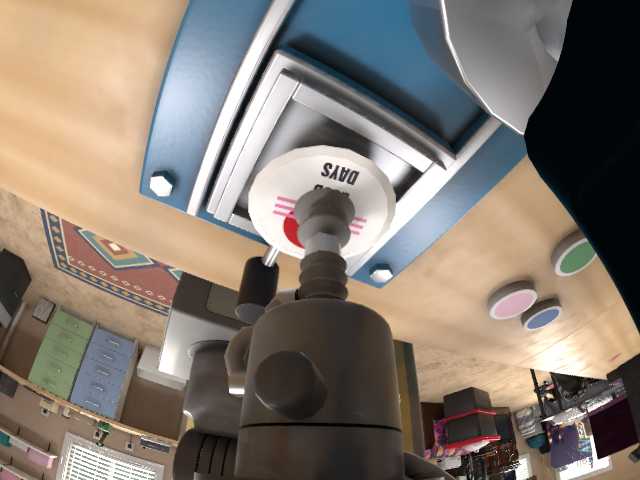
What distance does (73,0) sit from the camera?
86 mm

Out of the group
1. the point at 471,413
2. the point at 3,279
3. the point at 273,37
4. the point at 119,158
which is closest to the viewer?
the point at 273,37

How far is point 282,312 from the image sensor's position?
0.072 metres

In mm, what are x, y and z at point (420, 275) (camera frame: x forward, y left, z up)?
(232, -79, -28)

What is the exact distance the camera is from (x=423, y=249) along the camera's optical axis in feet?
0.625

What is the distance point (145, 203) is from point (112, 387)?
262.6cm

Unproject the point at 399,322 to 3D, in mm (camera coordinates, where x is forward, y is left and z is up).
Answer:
(285, -77, -80)

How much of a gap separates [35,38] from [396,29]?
0.198 m

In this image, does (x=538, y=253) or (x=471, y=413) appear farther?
(x=471, y=413)

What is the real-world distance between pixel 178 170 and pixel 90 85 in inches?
3.03

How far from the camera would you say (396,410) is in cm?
6.1

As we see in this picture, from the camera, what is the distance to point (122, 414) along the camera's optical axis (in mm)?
2182

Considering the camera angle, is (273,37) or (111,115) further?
(111,115)

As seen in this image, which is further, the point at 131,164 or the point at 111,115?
the point at 131,164

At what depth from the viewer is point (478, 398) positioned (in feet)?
9.937

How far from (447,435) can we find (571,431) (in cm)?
396.2

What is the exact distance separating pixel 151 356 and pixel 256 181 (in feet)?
9.261

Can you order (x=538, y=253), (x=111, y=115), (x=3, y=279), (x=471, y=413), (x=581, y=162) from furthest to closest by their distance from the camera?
(x=471, y=413), (x=3, y=279), (x=538, y=253), (x=111, y=115), (x=581, y=162)

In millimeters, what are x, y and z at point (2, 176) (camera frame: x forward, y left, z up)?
(160, 275, 55)

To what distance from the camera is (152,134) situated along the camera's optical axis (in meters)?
0.135

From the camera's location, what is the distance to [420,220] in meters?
0.173

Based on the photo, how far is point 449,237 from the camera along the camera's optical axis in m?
0.202

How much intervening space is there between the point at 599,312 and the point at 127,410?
3.341 metres
